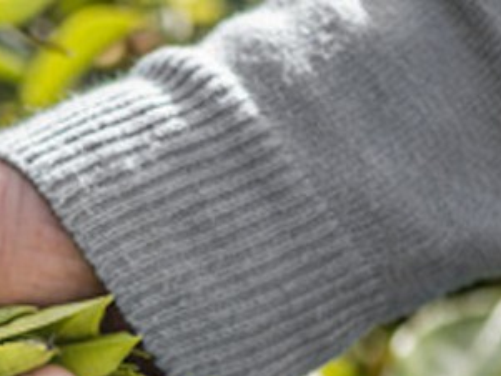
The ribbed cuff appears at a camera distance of 64 centimetres.
